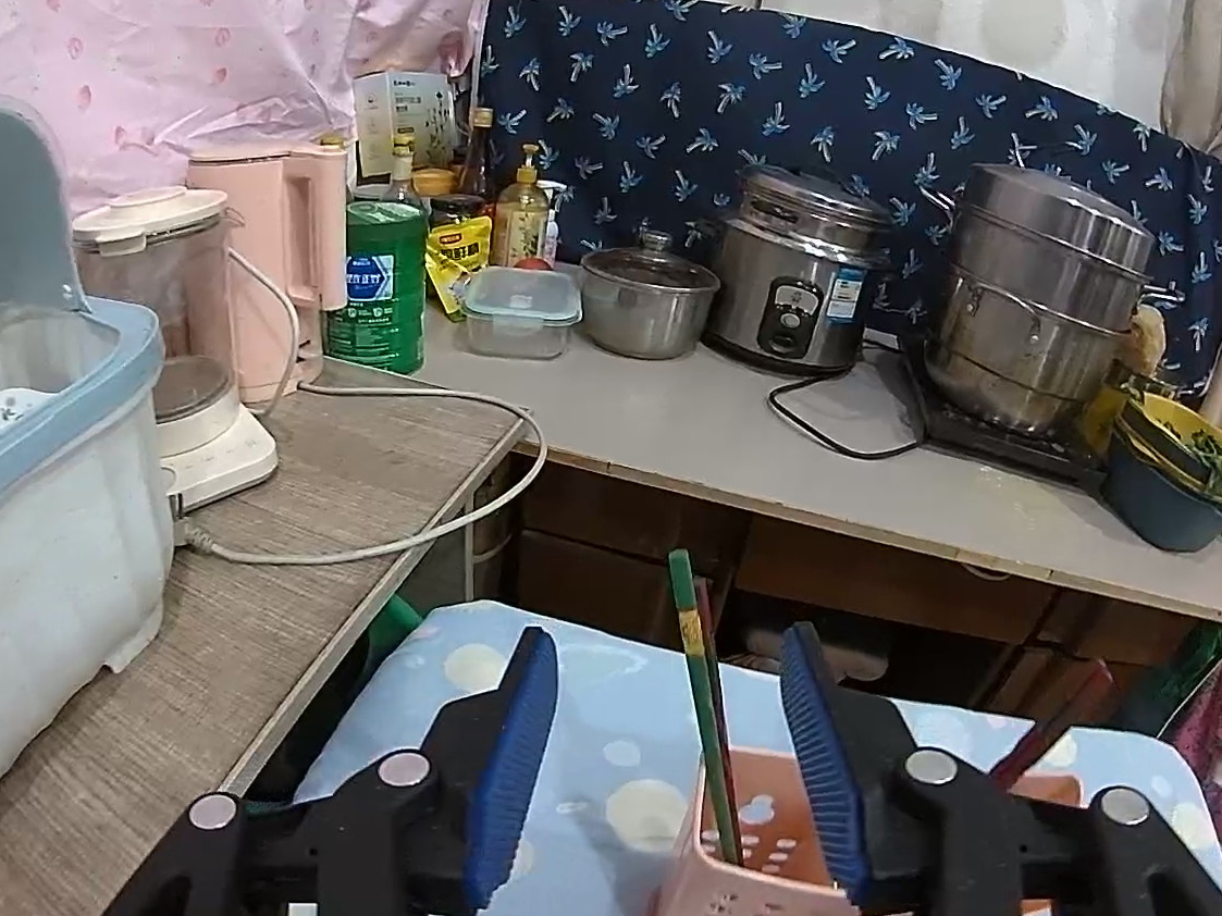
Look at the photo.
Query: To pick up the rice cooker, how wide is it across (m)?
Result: 0.228
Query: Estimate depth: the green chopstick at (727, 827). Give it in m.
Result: 0.250
